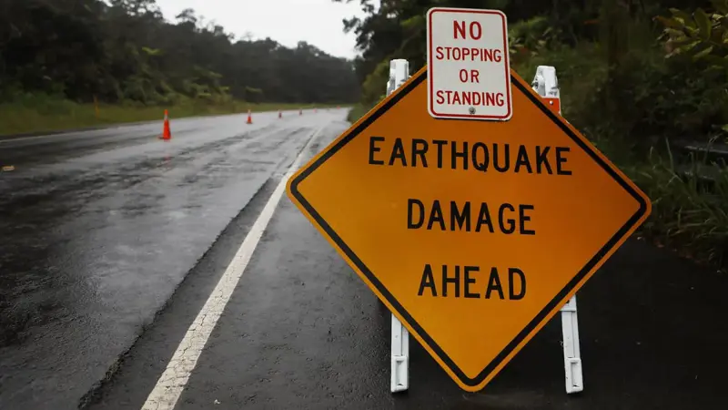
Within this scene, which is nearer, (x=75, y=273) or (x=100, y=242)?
(x=75, y=273)

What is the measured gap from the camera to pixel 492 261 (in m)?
3.27

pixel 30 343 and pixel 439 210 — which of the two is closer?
pixel 439 210

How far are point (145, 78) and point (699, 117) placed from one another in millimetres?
52569

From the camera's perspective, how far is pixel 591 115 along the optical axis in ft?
29.2

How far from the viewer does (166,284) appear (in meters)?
5.11

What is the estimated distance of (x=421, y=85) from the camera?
3352mm

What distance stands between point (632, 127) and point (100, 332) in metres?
6.44

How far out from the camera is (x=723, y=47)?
430 centimetres

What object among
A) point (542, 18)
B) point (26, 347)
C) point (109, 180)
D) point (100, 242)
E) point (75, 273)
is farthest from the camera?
point (542, 18)

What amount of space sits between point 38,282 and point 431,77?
3580mm

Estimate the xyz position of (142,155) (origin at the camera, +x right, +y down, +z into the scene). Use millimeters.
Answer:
(-4837, -1083, 14570)

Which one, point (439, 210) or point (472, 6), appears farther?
point (472, 6)

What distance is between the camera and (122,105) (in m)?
46.1

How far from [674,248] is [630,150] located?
2.11 metres

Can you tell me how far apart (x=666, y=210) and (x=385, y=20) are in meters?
29.6

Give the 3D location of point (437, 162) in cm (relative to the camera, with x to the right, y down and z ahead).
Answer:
(37, -21, 333)

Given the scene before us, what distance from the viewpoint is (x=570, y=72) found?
11.5 metres

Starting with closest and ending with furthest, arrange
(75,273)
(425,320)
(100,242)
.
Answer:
(425,320)
(75,273)
(100,242)

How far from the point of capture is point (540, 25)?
16.8 meters

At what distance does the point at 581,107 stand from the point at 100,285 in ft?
22.2

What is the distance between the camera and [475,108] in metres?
3.30

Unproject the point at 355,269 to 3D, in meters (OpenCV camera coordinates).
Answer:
(-0.04, 0.31, 3.23)
